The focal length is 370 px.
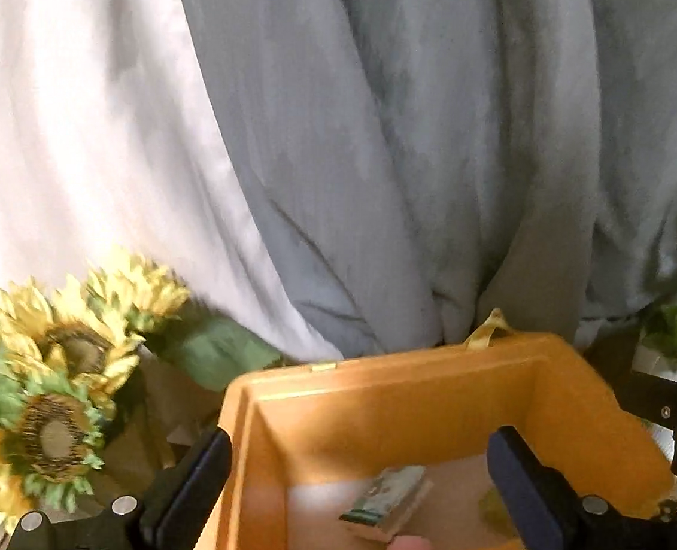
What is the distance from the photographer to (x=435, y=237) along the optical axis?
0.312m

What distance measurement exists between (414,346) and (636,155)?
309 millimetres

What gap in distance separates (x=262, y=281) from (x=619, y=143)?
40.4cm

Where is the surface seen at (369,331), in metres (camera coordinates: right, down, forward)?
(0.032, 0.059, 0.384)

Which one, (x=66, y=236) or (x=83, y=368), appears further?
(x=66, y=236)

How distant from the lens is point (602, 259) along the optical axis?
0.355 meters

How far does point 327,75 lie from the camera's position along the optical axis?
0.233 metres

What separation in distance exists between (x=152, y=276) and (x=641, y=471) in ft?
1.283

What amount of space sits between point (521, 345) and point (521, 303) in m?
0.039

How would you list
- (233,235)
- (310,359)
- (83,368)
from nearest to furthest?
(83,368)
(233,235)
(310,359)

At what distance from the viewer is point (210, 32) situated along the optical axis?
0.264 metres

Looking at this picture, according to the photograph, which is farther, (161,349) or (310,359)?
(310,359)

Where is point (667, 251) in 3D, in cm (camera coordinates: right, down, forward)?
(37.2, -4.6, 29.6)

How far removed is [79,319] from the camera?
208mm

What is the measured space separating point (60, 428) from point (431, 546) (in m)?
0.293

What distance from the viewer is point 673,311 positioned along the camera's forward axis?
22.8cm

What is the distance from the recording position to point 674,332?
19.6 cm

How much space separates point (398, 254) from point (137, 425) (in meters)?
0.248

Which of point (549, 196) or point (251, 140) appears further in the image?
point (251, 140)

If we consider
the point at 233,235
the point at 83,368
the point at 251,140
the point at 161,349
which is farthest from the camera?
the point at 233,235

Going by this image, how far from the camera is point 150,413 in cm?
25.0

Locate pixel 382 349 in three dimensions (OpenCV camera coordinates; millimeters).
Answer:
(46, 77, 379)

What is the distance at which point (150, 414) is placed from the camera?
0.250 m
